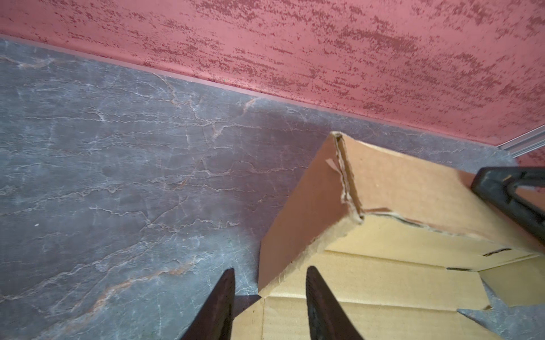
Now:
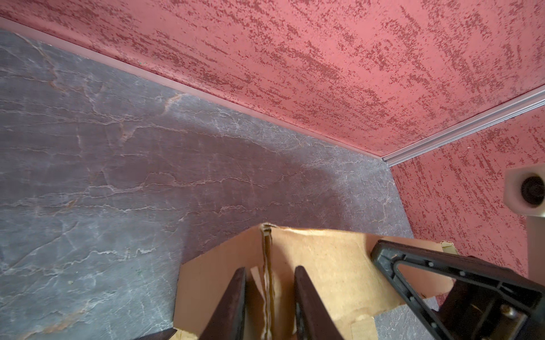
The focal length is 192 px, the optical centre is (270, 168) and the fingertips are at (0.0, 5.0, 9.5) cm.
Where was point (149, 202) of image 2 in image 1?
[234, 184]
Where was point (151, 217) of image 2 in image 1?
[236, 197]
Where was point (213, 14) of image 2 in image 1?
[278, 20]
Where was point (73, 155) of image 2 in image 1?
[184, 148]
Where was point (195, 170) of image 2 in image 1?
[269, 160]
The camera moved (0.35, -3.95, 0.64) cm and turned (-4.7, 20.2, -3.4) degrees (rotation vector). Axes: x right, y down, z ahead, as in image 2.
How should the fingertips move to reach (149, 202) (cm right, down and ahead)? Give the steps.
In image 1: (234, 184)
Lens distortion: small
Without the rotation = (234, 184) rotated by (4.7, -20.2, 3.4) degrees = (155, 165)
Shift in y = 165 - 202 = -37 px
Pixels from centre = 165 - 168 = -3 px
Depth = (focal length * move down - pixels from centre * move ahead) / shift = (192 * (-3.95) - (-3) * 0.64) / (-37) = (-758.4 - (-1.92)) / (-37) = -756.48 / (-37) = 20.4 cm
Right of the camera ~ -12.9 cm
Down from the camera ~ 3.4 cm
From the fingertips = (right, down, depth) - fingertips = (-12.9, 3.4, 20.4) - (0.0, 5.0, 9.5) = (-12.9, -1.6, 10.9) cm
Would the fingertips close on that exact spot? no
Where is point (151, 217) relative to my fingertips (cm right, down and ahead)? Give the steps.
In image 1: (236, 197)
Lens distortion: small
Without the rotation = (236, 197) rotated by (4.7, -20.2, 3.4) degrees = (157, 179)
Shift in y = 179 - 217 = -38 px
Pixels from centre = 179 - 168 = 11 px
Depth = (focal length * move down - pixels from centre * move ahead) / shift = (192 * (-3.95) - 11 * 0.64) / (-38) = (-758.4 - 7.04) / (-38) = -765.44 / (-38) = 20.1 cm
Right of the camera ~ -12.5 cm
Down from the camera ~ 4.8 cm
From the fingertips = (right, down, depth) - fingertips = (-12.5, 4.8, 20.1) - (0.0, 5.0, 9.5) = (-12.5, -0.2, 10.6) cm
Would the fingertips close on that exact spot? no
